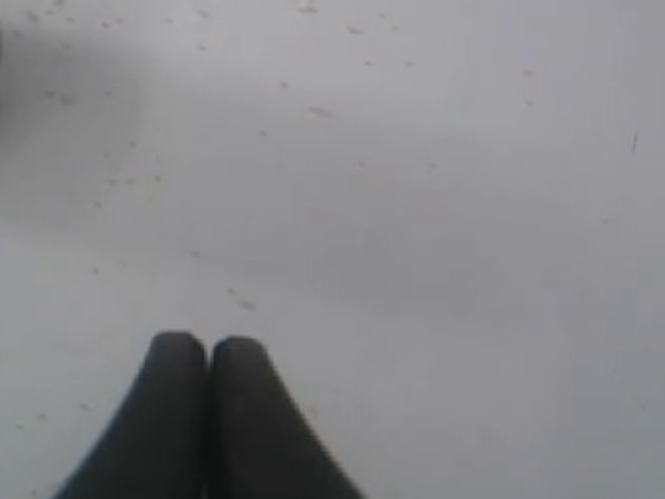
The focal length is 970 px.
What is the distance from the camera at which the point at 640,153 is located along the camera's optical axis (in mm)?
369

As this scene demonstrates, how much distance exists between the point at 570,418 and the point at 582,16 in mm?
158

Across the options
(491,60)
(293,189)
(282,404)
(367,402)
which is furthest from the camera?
(491,60)

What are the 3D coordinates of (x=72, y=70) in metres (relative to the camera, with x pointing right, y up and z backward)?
(-0.093, 0.064, -0.341)

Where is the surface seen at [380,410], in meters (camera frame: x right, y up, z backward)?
(0.015, -0.051, -0.317)

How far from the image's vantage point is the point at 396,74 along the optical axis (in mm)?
364

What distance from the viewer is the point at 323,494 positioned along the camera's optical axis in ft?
0.283

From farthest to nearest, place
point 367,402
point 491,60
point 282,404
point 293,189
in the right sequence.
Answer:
point 491,60, point 293,189, point 367,402, point 282,404

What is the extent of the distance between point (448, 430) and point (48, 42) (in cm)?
19.3

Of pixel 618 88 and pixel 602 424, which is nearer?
pixel 602 424

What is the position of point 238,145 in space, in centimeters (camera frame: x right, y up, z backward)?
(-3.3, 3.7, -34.2)

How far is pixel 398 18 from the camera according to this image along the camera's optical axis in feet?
1.226

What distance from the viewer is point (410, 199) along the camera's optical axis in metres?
0.346

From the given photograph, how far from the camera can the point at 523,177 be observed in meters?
0.357

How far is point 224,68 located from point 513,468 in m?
0.167

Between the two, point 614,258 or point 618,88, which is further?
point 618,88

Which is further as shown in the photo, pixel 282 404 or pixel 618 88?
pixel 618 88

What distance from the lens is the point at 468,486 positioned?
1.028 ft

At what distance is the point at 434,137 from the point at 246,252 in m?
0.083

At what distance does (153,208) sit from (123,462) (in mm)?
243

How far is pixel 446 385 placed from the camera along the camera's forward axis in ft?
1.062

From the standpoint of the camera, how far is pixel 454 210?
347mm

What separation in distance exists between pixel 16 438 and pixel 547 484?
16.3 centimetres
